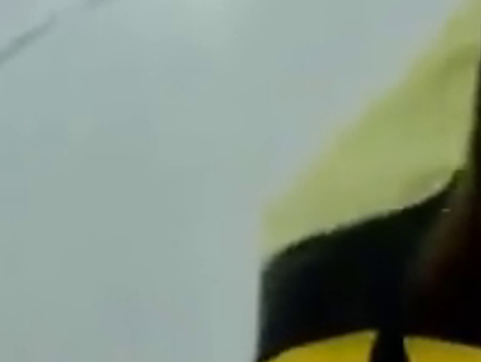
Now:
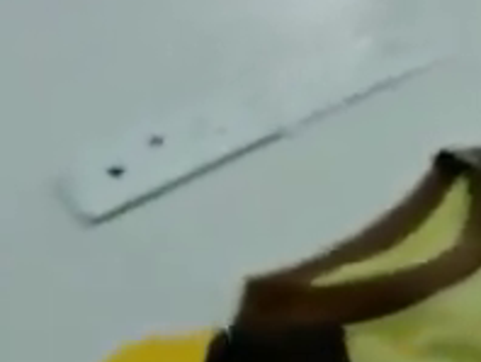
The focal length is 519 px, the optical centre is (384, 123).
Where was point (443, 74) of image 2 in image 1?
out of view
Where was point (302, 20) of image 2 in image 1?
out of view
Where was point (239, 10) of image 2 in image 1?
out of view
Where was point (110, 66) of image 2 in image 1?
out of view
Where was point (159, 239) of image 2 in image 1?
out of view
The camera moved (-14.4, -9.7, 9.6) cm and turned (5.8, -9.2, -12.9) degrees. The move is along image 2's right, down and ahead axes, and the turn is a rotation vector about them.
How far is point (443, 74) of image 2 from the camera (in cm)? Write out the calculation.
In image 1: out of view, so can't triangulate
Depth ~ 38.8 cm
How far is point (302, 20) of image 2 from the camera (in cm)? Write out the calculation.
In image 1: out of view, so can't triangulate
Depth ~ 45.1 cm
